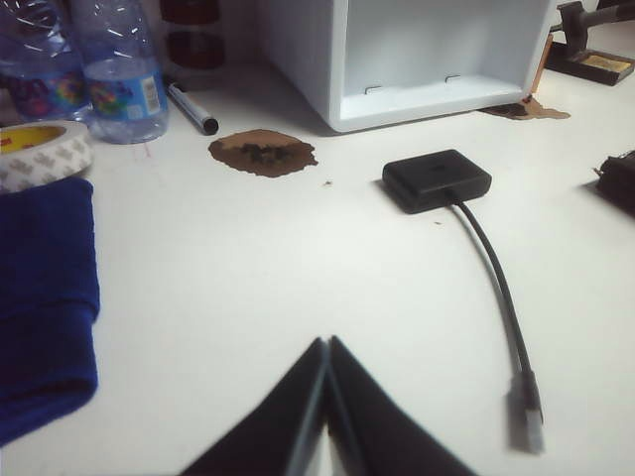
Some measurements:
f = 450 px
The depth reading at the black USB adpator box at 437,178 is 34.4cm.
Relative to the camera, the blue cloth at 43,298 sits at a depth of 27.0cm.
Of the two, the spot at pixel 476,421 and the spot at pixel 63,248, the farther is the spot at pixel 63,248.
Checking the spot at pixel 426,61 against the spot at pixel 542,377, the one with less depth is the spot at pixel 542,377.
